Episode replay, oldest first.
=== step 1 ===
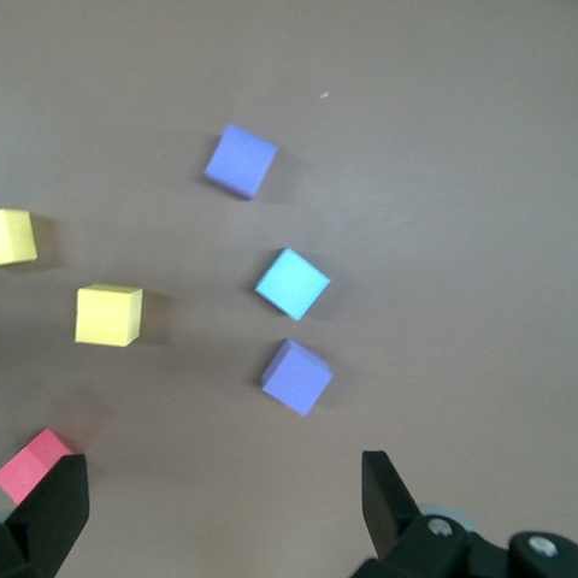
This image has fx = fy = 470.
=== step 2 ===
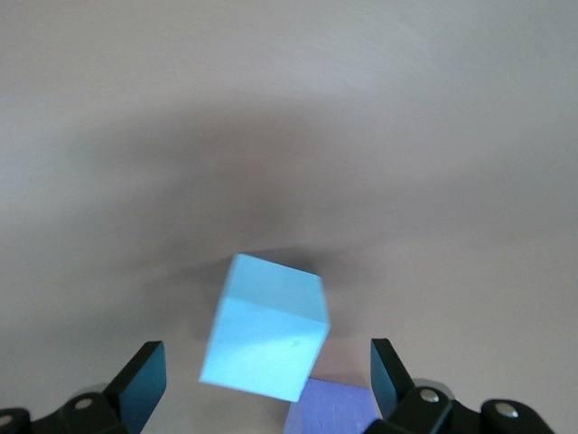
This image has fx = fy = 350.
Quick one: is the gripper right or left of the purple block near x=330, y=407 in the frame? left
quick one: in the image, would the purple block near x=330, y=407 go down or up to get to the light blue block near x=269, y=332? up
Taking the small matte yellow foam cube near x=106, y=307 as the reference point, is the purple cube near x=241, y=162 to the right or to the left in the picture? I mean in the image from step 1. right
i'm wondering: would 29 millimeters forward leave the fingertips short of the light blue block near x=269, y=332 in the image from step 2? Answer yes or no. yes
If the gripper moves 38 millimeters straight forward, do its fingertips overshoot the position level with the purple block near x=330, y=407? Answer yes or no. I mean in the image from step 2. no
